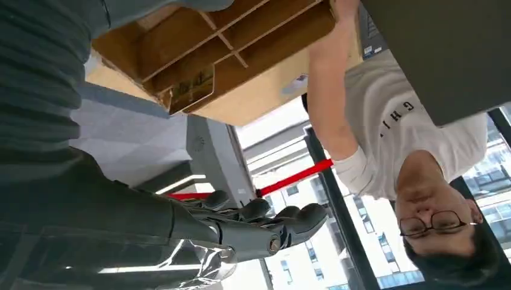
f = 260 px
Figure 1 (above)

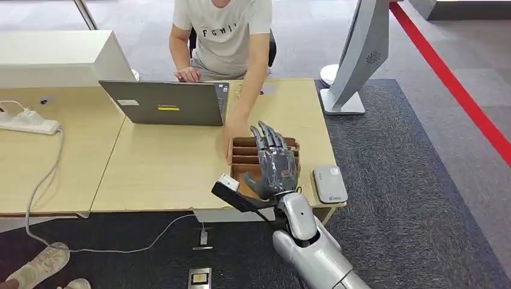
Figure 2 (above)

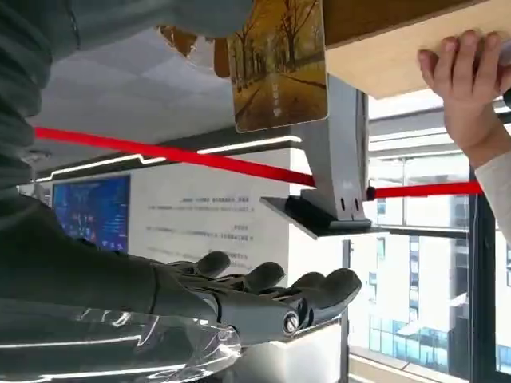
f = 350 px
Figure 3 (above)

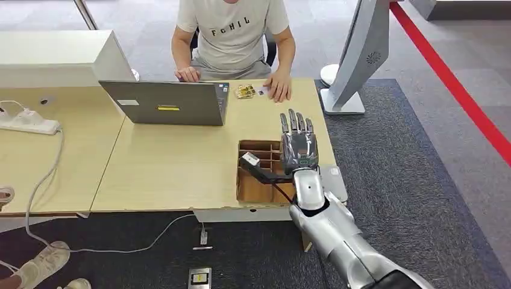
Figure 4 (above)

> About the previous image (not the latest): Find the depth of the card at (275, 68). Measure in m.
0.16 m.
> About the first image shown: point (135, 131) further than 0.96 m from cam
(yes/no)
Yes.
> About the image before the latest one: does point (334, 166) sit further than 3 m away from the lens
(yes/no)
No.
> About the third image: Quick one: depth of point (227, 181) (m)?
3.81 m.
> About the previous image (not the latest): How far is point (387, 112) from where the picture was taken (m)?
3.15 m.
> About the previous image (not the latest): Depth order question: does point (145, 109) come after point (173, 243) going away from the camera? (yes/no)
No.
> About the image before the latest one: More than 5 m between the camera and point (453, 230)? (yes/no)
No.
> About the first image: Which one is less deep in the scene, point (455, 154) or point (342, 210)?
Point (455, 154).
